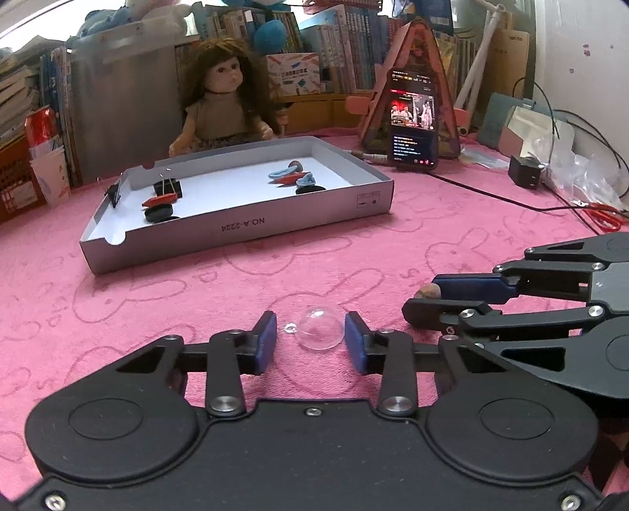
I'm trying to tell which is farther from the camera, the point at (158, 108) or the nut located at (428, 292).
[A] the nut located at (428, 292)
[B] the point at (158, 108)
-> B
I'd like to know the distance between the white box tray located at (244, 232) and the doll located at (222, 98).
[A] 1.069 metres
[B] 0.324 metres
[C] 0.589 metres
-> B
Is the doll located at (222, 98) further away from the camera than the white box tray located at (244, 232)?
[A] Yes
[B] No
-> A
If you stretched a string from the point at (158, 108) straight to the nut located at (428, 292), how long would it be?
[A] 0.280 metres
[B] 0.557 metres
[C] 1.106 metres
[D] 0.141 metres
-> B
